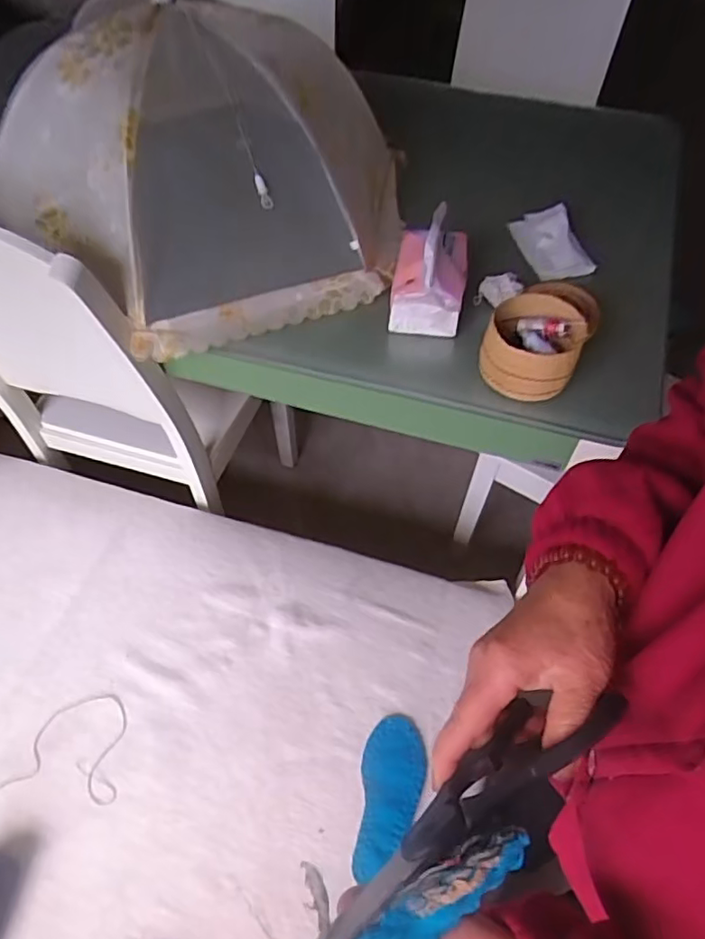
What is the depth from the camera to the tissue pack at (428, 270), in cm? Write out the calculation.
Opposite edges: (442, 202), (425, 336)
True size across the line of sight ≈ 17.6 cm
Apparent size = √((442 − 425)² + (336 − 202)²) = 135 px
Focal length ≈ 590 px
Distance = focal length × true size ÷ apparent size = 590 × 17.6 ÷ 135 = 76.9 cm
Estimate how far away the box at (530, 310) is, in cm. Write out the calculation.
Opposite edges: (565, 282), (506, 397)
True size across the line of sight ≈ 15.7 cm
Apparent size = √((565 − 506)² + (397 − 282)²) = 129 px
Distance = focal length × true size ÷ apparent size = 590 × 15.7 ÷ 129 = 71.8 cm
